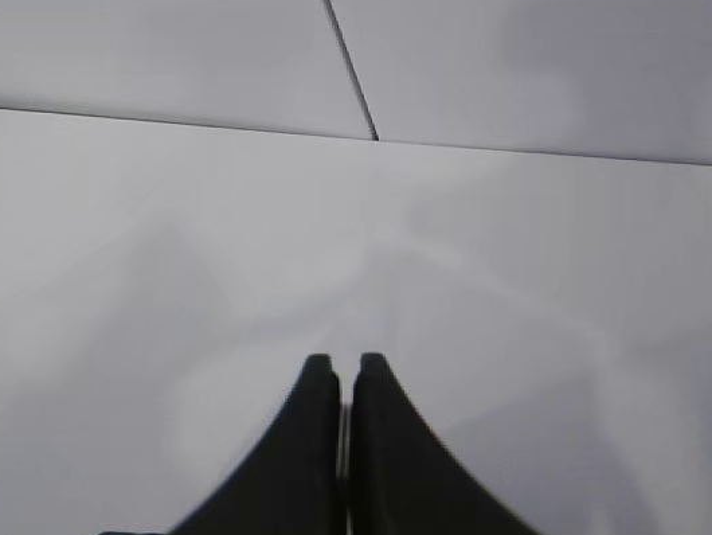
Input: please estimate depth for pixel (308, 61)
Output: 330 millimeters from the camera.
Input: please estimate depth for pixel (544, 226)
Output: Looks like 314 millimeters.
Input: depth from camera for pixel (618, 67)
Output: Estimated at 272 millimeters.
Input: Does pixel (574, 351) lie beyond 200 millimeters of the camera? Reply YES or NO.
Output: YES
